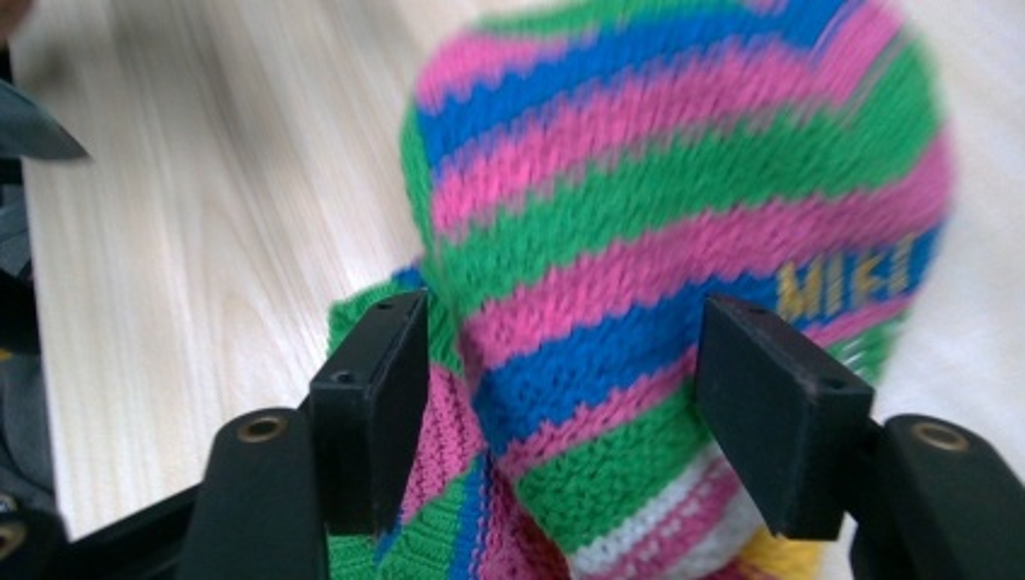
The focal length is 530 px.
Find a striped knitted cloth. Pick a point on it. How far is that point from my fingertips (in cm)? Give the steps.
Where the fingertips would meet: pixel (553, 320), depth ≈ 11.2 cm
Striped knitted cloth: pixel (668, 151), depth ≈ 11.8 cm
Ahead = object depth − fingertip depth = 11.8 − 11.2 = 0.6 cm
Right of the fingertips ≈ 2.6 cm
Down from the fingertips ≈ -3.8 cm
Distance = √(ahead² + right² + down²) = √(0.6² + 2.6² + (-3.8)²) = 4.6 cm
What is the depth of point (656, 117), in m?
0.102
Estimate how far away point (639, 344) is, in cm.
9.2
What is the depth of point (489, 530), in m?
0.105
